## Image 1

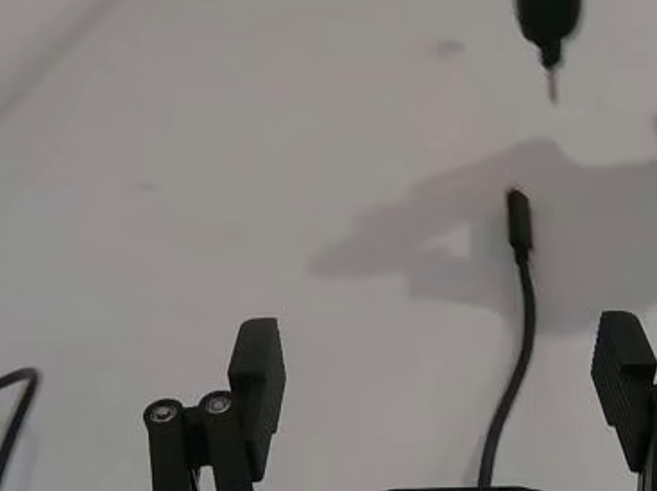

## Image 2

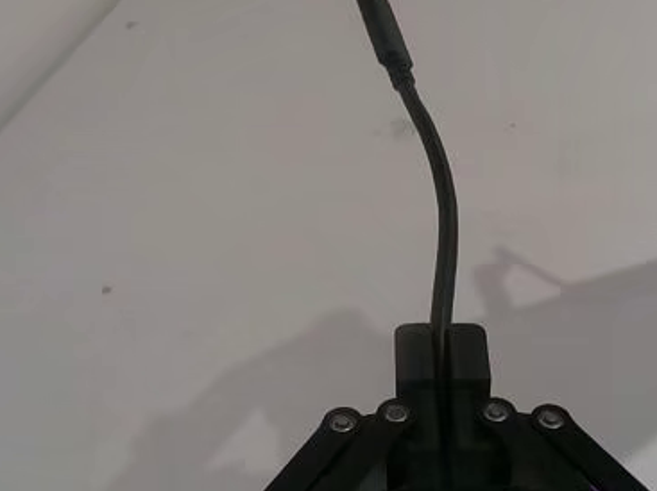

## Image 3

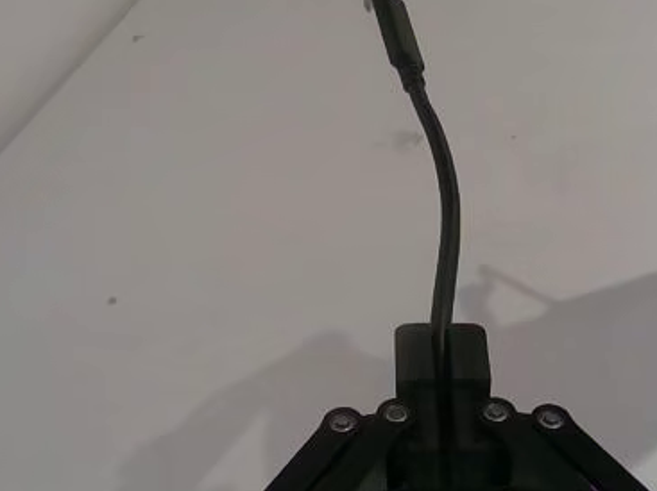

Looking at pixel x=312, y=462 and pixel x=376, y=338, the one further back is pixel x=376, y=338.
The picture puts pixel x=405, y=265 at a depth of 36 cm.
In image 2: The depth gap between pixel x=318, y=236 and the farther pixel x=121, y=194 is 6 cm.
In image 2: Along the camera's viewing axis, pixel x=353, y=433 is 15 cm out.
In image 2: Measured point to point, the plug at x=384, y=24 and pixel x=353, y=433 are 11 cm apart.
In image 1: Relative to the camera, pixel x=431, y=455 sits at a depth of 30 cm.
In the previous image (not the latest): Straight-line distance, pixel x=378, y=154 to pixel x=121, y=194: 16 cm.
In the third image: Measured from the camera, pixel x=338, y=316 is 35 cm away.
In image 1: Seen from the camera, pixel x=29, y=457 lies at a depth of 35 cm.
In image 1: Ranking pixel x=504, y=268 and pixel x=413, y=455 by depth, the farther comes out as pixel x=504, y=268.
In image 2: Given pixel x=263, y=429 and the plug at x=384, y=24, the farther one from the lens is pixel x=263, y=429.
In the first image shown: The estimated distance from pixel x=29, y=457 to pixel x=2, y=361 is 7 cm.
